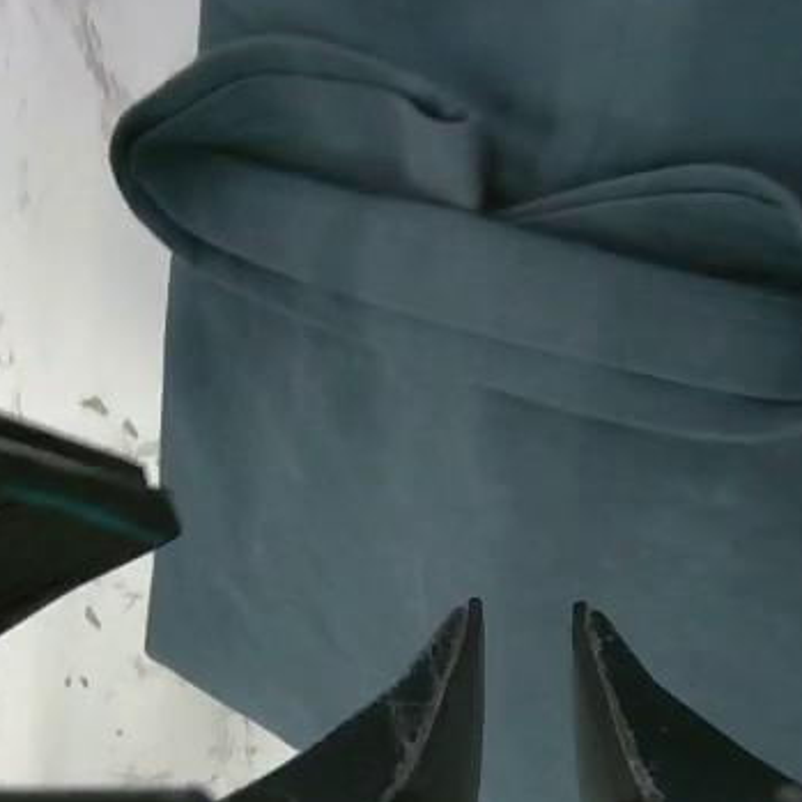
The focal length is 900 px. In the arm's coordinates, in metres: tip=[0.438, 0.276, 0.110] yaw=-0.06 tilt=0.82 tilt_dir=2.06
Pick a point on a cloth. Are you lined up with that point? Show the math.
Cloth: at (566, 479)
Spot straight below the gripper: (678, 540)
Error right in the image ~ -0.028 m
Error up in the image ~ 0.013 m
Image right, in the arm's axes = (cos(yaw), sin(yaw)) = (cos(-0.06), sin(-0.06)) = (0.998, -0.060)
Image up, in the arm's axes = (-sin(yaw), cos(yaw)) = (0.060, 0.998)
Move = error right * image right + error up * image up = -0.028 * (0.998, -0.060) + 0.013 * (0.060, 0.998) = (-0.027, 0.015) m
Target = tip + move = (0.438, 0.276) + (-0.027, 0.015) = (0.411, 0.291) m
Length of the move = sqrt((-0.027)**2 + 0.015**2) = 0.031 m
Lined up (within 0.02 m)? 0.031 >= 0.02, so no
